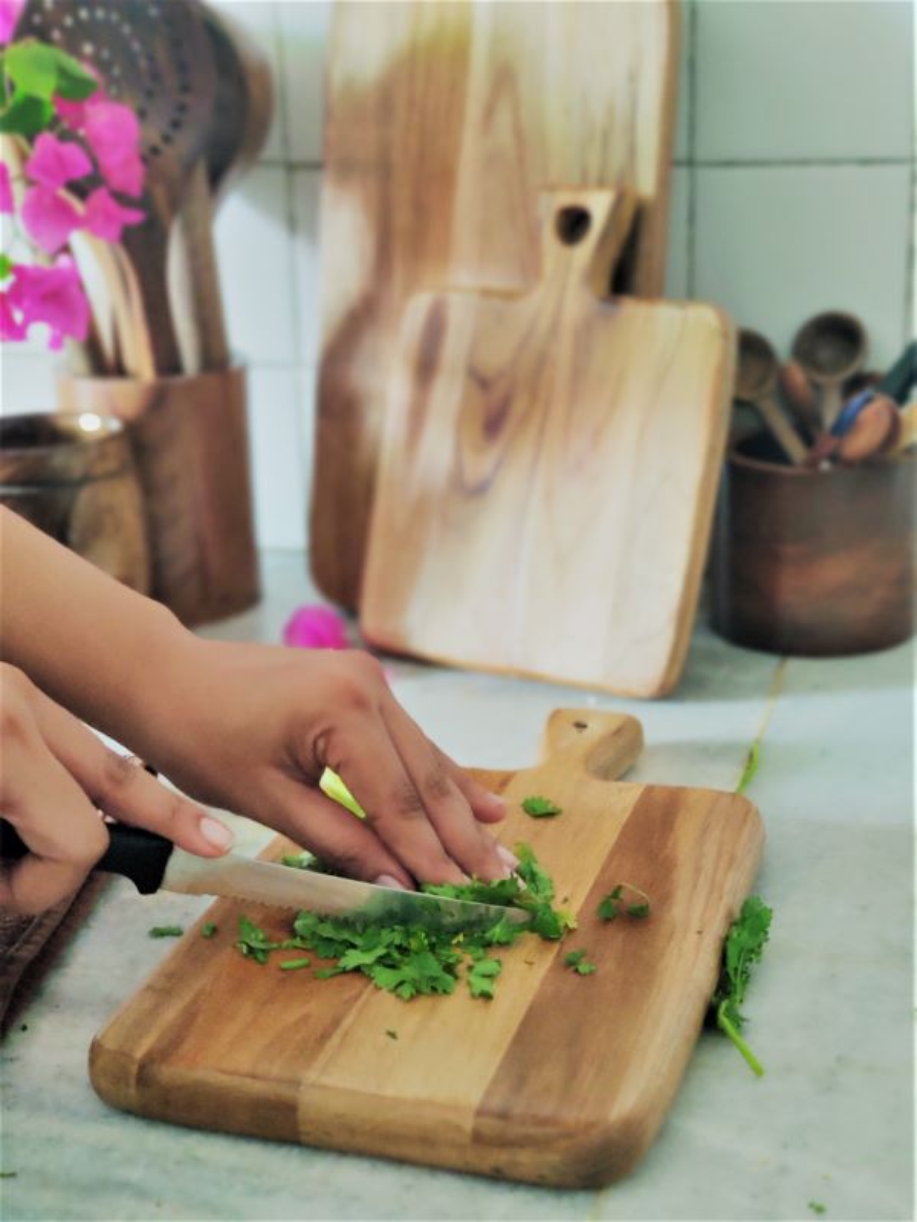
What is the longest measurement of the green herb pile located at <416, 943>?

0.14 metres

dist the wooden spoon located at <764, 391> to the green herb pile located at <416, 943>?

0.54 metres

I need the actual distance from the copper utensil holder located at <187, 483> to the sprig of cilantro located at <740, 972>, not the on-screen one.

0.57 metres

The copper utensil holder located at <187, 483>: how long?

0.15 metres

